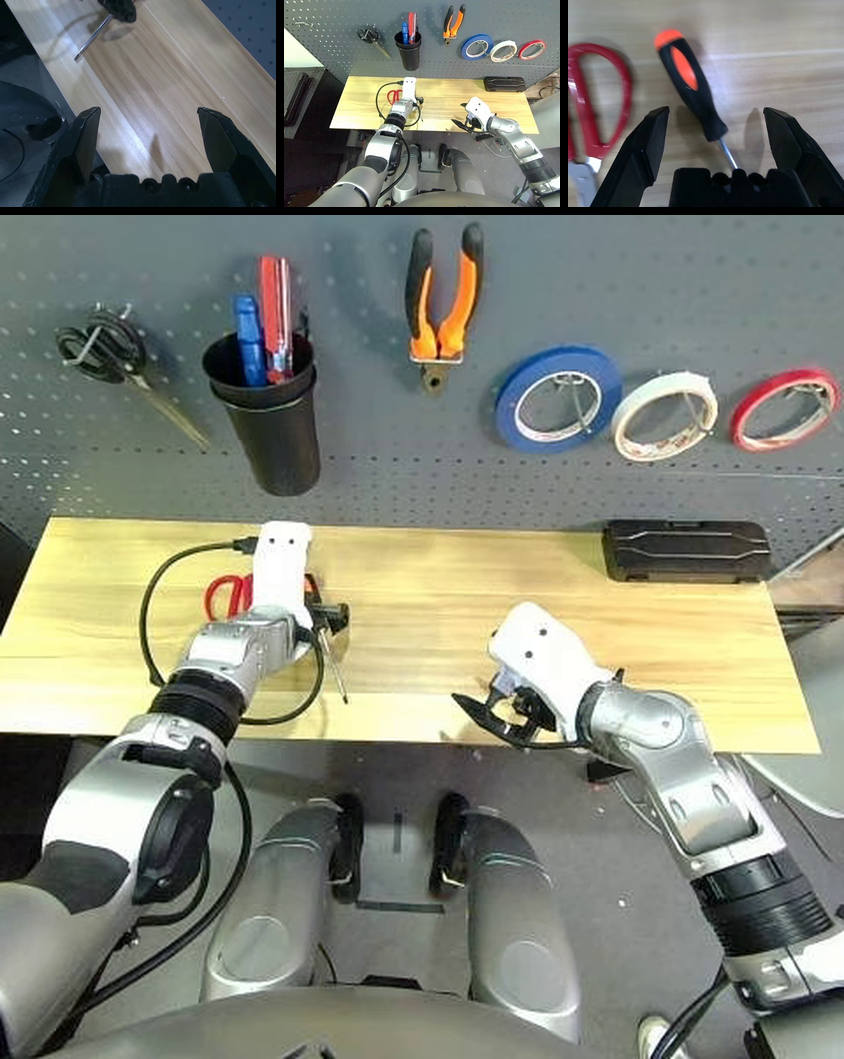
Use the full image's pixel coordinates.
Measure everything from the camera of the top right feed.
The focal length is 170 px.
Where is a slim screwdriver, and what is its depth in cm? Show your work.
Pixel: (692, 92)
Edges: (686, 106), (711, 94)
Apparent size = √((711 − 686)² + (106 − 94)²) = 28 px
True size ≈ 1.9 cm
Distance = focal length × true size ÷ apparent size = 170 × 1.9 ÷ 28 = 11.5 cm
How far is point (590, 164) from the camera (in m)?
0.129
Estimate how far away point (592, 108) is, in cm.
13.1
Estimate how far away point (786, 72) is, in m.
0.137
